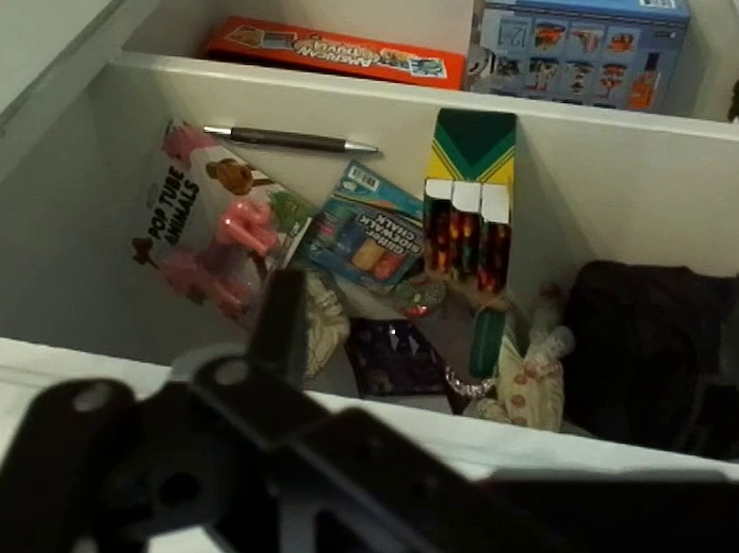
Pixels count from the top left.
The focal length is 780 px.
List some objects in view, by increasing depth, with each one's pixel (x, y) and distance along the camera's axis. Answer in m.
1. crayon box: [469, 197], 0.490 m
2. small cloth doll: [529, 387], 0.597 m
3. crayon box: [368, 233], 0.621 m
4. crayon box: [212, 227], 0.662 m
5. dark purple packet: [387, 358], 0.736 m
6. crayon box: [242, 39], 0.838 m

